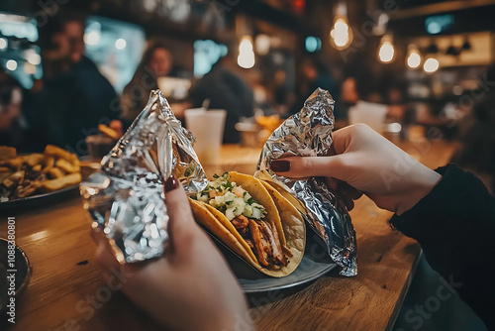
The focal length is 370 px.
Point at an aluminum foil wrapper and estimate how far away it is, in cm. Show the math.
Position in the image: (315, 189)
Edge pixels: (295, 114), (343, 275)
Size in the image = sqrt((343 - 295)^2 + (275 - 114)^2) = 168 px
Actual size ≈ 18.8 cm
Distance from the camera = focal length * actual size / size in the image = 370 * 18.8 / 168 = 41.4 cm
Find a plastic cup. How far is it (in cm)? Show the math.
Position in the image: (207, 133)
Edge pixels: (202, 108), (211, 164)
Size in the image = sqrt((211 - 202)^2 + (164 - 108)^2) = 57 px
Actual size ≈ 11.1 cm
Distance from the camera = focal length * actual size / size in the image = 370 * 11.1 / 57 = 72.1 cm
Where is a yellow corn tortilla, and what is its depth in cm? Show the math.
Position in the image: (273, 212)
Edge pixels: (191, 200), (304, 246)
Size in the image = sqrt((304 - 191)^2 + (246 - 200)^2) = 122 px
Actual size ≈ 13.5 cm
Distance from the camera = focal length * actual size / size in the image = 370 * 13.5 / 122 = 40.9 cm
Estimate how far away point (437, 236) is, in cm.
41.4
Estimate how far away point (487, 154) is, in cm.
87.2
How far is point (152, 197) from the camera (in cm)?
32.2
